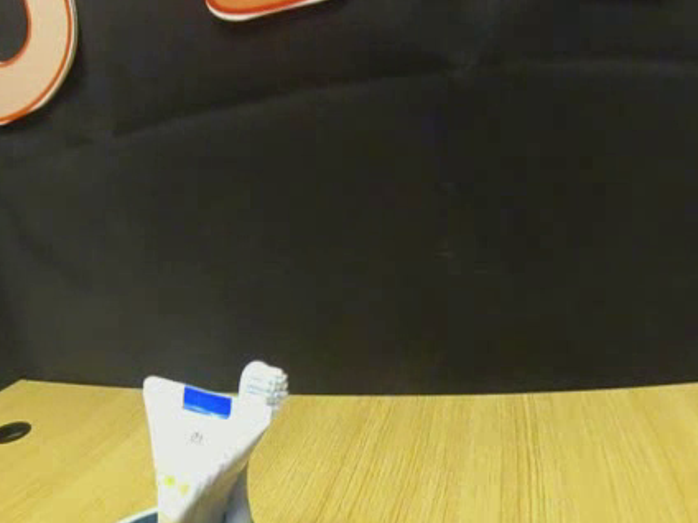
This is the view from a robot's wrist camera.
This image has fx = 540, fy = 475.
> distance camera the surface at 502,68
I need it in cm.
approx. 33.8 cm
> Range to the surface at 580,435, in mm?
approx. 328 mm
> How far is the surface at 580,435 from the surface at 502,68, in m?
approx. 0.287 m
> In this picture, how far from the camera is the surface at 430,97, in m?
approx. 0.360 m
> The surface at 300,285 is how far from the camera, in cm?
approx. 43.4 cm
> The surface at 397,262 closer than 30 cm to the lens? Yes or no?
no
